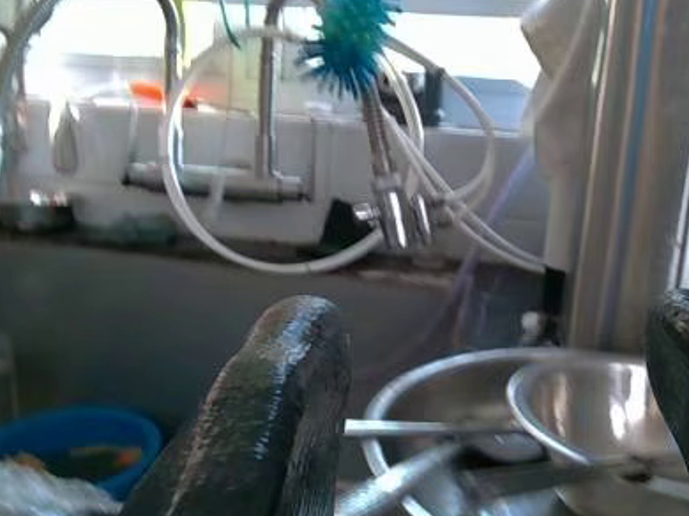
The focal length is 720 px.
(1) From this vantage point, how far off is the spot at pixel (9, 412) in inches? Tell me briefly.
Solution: About 28.9 inches from the camera.
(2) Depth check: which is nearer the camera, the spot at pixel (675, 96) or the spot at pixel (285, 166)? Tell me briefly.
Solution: The spot at pixel (675, 96), by the look of it.
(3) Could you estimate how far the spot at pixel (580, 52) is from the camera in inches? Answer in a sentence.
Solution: It's about 19.2 inches away.
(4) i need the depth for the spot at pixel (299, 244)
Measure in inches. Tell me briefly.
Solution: Around 27.9 inches.
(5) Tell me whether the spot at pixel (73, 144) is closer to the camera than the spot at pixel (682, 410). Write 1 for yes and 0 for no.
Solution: 0
